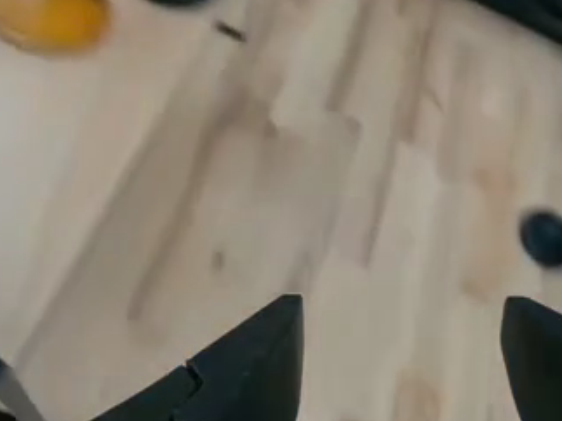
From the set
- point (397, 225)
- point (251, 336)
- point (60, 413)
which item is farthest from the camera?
point (397, 225)

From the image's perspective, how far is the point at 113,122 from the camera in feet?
1.059

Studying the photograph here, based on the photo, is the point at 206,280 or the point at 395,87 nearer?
the point at 206,280

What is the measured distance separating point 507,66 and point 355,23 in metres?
0.198

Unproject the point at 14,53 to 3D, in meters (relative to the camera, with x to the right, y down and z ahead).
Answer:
(-0.143, -0.086, 0.328)

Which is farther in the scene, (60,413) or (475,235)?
(475,235)

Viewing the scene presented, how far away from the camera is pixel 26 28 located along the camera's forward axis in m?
0.331

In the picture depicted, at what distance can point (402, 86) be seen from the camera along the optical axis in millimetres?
602

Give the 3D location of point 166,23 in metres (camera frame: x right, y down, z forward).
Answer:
(-0.070, -0.117, 0.366)

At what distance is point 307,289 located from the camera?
465 millimetres

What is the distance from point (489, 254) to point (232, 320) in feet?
0.843

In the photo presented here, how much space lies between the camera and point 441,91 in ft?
2.014

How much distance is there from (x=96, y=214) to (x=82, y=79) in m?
0.085

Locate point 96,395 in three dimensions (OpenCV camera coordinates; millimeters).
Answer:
(-122, 124, 393)

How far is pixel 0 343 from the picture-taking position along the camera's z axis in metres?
0.257

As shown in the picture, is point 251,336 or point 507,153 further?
point 507,153

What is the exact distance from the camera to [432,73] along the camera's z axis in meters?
0.623

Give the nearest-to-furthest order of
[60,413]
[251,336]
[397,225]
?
[251,336]
[60,413]
[397,225]

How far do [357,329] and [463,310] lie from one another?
10.6 cm

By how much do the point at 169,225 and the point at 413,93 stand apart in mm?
303

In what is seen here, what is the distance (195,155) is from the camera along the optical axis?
500 mm

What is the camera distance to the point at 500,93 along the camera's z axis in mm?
638

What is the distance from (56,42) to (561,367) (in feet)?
1.075
